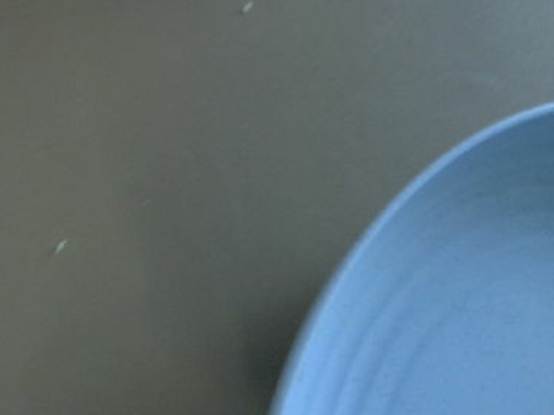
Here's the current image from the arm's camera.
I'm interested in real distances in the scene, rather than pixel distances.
Q: How far from point (289, 83) is point (107, 366)?
A: 108 millimeters
Q: Depth reading at point (289, 83)?
A: 228 millimeters
Q: Need depth of point (468, 255) from the camera.
A: 200 millimeters
Q: What's the distance from my viewpoint to point (424, 251)?
A: 192 millimeters
Q: Need depth of point (107, 366) from the camera.
A: 199 millimeters
Q: Could you work out the distance between point (133, 185) and point (451, 262)?
A: 96 millimeters
